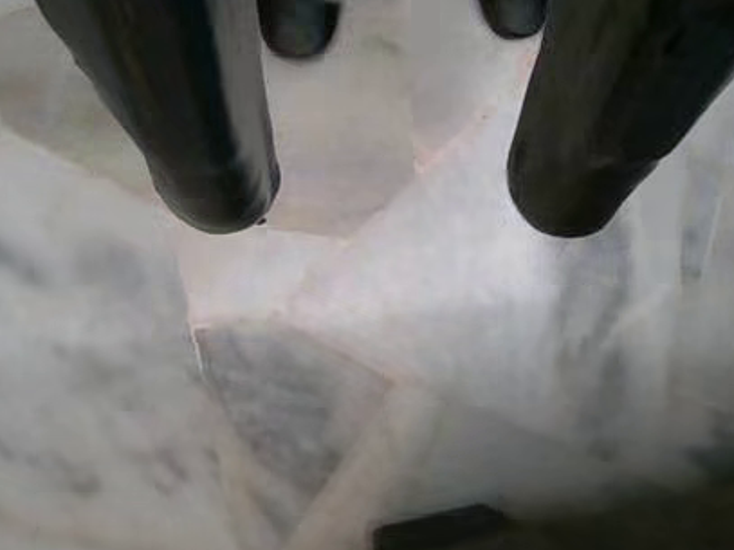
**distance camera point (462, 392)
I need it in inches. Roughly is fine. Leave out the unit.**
27

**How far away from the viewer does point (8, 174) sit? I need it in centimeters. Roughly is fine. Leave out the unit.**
58

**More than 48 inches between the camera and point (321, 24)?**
No

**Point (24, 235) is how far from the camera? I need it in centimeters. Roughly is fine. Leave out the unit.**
59

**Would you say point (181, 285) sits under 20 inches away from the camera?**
No

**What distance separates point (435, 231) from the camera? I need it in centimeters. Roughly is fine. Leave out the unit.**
65

